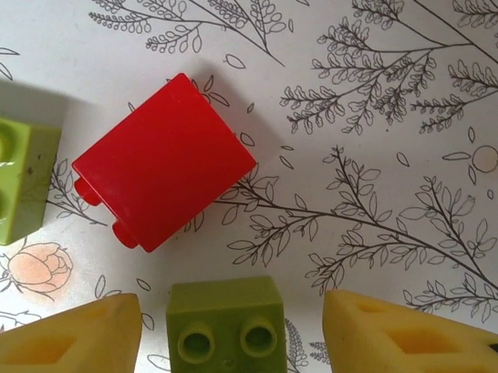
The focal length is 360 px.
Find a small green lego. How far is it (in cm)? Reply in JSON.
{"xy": [225, 333], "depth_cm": 9.3}
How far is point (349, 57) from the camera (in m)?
0.11
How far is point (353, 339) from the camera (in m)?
0.07
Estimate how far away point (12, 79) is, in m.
0.10
